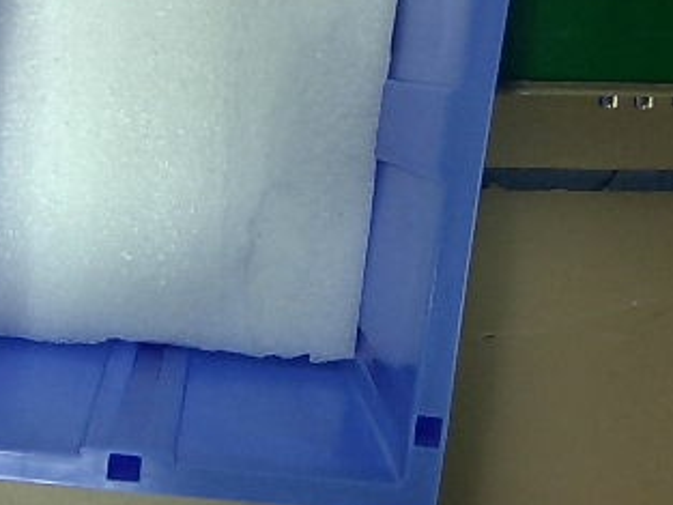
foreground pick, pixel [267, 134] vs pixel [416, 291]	Pixel [416, 291].
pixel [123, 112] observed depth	0.40 meters.
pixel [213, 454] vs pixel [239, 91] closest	Pixel [213, 454].
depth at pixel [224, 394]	0.38 meters.
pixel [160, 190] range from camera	0.40 meters.
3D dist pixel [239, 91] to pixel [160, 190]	0.05 meters.
